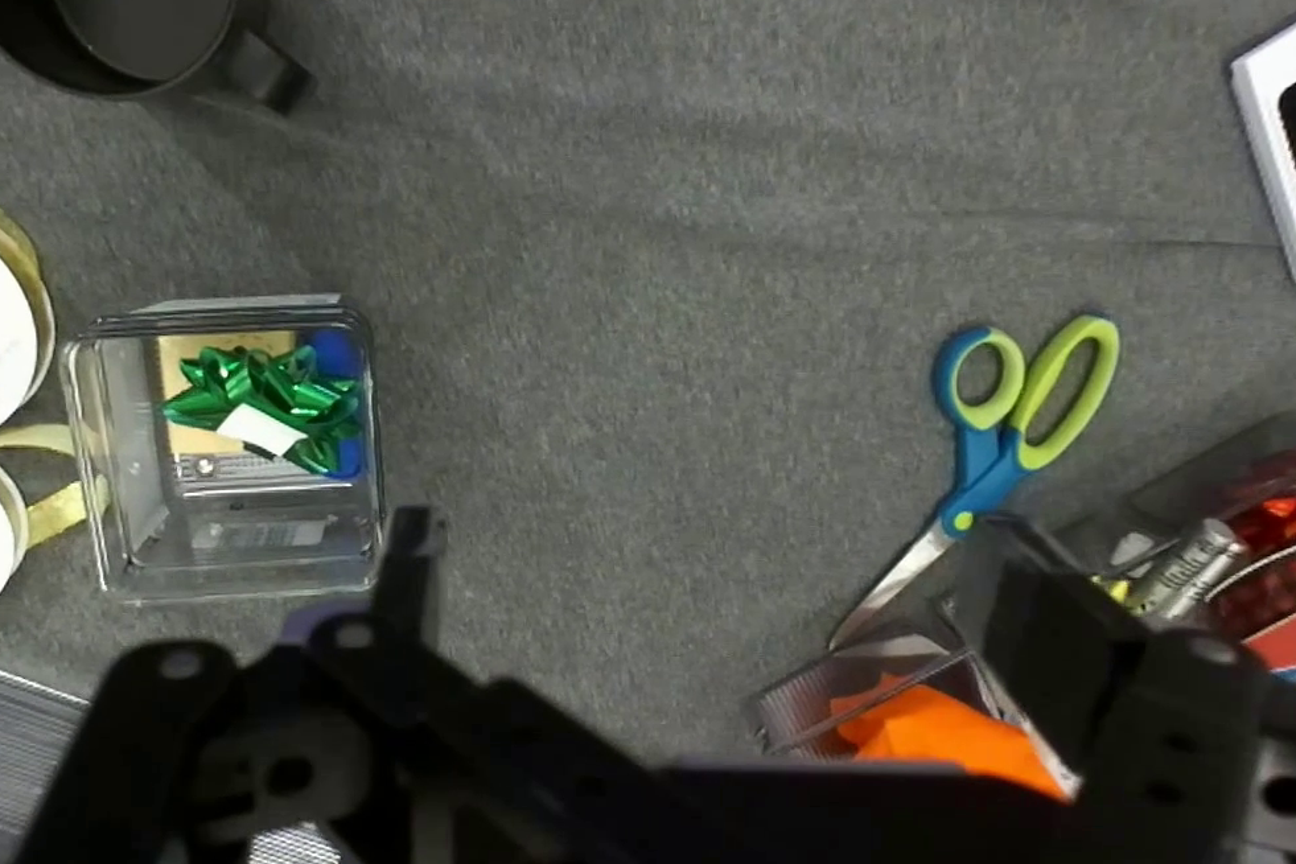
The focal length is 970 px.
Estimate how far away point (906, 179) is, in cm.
43.4
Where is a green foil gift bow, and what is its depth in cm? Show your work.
Location: (305, 399)
Edges: (180, 363), (359, 427)
Size in the image = sqrt((359 - 180)^2 + (427 - 363)^2) = 190 px
True size: about 6.6 cm
Distance = focal length * true size / size in the image = 970 * 6.6 / 190 = 33.7 cm
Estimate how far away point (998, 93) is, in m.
0.425
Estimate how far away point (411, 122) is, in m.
0.400
